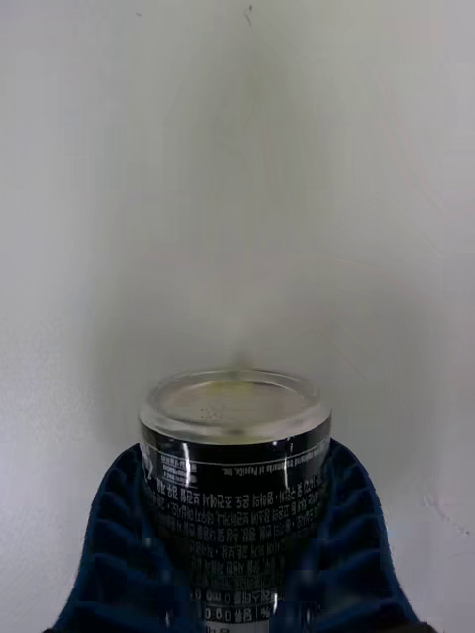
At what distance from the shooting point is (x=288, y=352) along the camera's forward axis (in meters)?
0.138

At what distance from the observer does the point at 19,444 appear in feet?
0.510

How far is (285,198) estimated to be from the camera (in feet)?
0.442

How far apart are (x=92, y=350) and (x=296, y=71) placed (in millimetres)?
124

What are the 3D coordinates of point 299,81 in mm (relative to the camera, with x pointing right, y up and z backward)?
(23, 81, -132)

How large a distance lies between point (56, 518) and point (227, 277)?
11.9cm

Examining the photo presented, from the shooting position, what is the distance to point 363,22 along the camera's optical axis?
12.8 cm

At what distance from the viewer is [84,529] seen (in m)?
0.154

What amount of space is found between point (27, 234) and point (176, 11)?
3.86 inches

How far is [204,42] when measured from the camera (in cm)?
13.5

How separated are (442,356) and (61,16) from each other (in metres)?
0.184

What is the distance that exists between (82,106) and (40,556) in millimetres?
178

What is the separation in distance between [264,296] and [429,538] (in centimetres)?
10.3

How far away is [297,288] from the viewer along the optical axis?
136mm

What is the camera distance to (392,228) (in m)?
0.130

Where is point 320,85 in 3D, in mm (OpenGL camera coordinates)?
(29, 80, -131)

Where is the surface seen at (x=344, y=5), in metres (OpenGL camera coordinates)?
(0.037, 0.105, -0.128)

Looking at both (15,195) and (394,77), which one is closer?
(394,77)

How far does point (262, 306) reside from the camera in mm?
138
